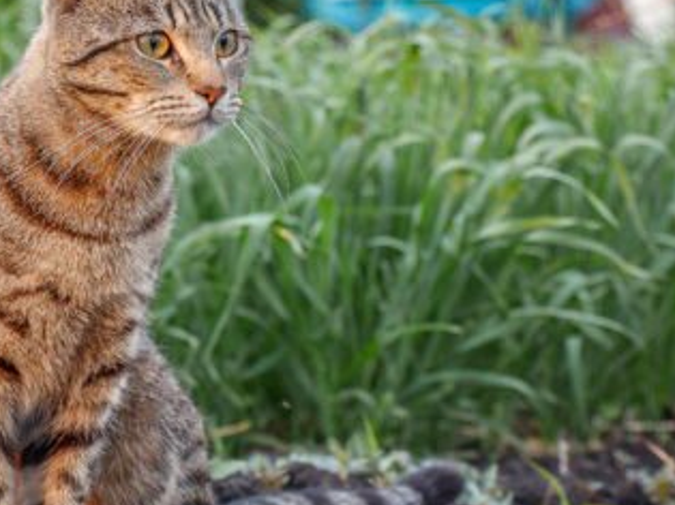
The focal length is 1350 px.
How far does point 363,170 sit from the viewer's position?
4097 millimetres

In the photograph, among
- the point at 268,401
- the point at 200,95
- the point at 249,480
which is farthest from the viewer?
the point at 268,401

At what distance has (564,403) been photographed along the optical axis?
421 cm

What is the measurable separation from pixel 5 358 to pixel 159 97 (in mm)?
566

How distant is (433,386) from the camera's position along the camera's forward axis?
4.05 metres

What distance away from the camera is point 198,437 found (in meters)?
2.90

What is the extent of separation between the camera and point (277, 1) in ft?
32.7

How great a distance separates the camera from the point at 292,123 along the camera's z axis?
169 inches

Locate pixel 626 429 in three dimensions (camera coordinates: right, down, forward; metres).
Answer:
(0.92, 0.56, 4.33)

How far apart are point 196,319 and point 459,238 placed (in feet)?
2.63

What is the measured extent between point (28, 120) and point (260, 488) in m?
1.26

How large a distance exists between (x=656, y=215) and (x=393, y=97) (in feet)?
3.21

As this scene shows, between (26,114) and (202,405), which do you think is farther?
(202,405)

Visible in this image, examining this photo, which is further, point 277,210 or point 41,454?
point 277,210

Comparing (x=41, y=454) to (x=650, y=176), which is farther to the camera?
(x=650, y=176)

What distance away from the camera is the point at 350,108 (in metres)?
4.35

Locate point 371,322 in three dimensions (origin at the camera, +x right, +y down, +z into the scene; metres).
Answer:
(0.10, 0.21, 4.03)

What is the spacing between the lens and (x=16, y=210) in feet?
8.21

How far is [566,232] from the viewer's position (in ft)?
14.2

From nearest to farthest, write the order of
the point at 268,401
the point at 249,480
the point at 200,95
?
1. the point at 200,95
2. the point at 249,480
3. the point at 268,401

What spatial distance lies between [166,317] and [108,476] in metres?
1.03

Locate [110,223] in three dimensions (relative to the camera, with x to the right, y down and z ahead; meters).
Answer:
(-0.43, -0.05, 2.53)

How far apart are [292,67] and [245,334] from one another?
1221mm
